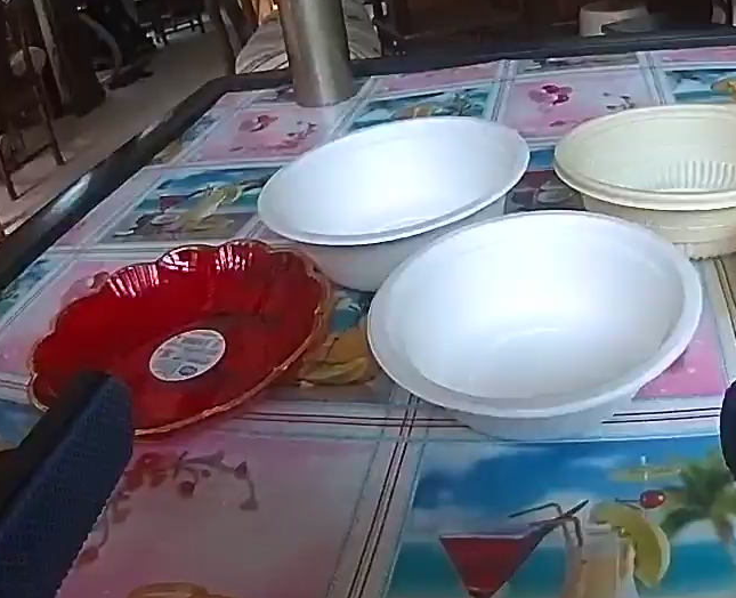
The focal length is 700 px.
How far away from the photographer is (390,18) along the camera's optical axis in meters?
2.199

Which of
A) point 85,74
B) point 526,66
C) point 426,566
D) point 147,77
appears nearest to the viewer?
point 426,566

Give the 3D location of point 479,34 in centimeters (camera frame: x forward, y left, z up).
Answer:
(220.0, -37.0, 87.5)

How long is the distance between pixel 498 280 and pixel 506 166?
0.090m

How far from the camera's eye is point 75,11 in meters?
3.965

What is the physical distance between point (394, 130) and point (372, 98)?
265mm

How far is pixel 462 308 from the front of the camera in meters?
0.308

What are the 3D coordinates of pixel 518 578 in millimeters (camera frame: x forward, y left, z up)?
(217, -47, -94)

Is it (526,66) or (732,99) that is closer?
(732,99)

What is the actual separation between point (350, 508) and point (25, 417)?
19.1 centimetres

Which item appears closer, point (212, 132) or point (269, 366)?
point (269, 366)

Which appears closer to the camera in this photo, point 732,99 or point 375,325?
point 375,325

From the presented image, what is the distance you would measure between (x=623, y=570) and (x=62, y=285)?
394 millimetres

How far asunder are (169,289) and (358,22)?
1.714 metres

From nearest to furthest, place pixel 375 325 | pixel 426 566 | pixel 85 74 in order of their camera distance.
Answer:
pixel 426 566 < pixel 375 325 < pixel 85 74

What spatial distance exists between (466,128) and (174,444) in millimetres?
248

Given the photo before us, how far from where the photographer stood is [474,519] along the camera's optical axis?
0.241 metres

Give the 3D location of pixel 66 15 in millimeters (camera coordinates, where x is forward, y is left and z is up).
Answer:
(3889, 1951, 1701)

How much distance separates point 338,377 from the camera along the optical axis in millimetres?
326

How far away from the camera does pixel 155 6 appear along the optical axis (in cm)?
516.1

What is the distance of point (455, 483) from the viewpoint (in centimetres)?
25.8

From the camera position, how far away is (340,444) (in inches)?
11.34

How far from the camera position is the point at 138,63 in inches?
184.52
